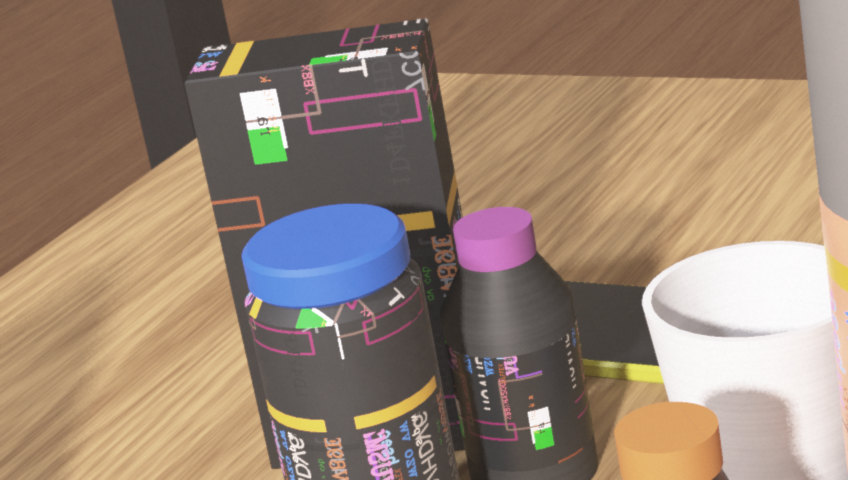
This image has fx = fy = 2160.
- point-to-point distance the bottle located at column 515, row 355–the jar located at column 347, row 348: 3.5 inches
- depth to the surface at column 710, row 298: 30.8 inches
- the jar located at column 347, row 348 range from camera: 29.3 inches
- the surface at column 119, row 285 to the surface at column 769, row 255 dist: 16.7 inches
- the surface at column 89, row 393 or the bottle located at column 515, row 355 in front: the bottle located at column 515, row 355
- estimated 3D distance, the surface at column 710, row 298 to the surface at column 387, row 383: 4.8 inches
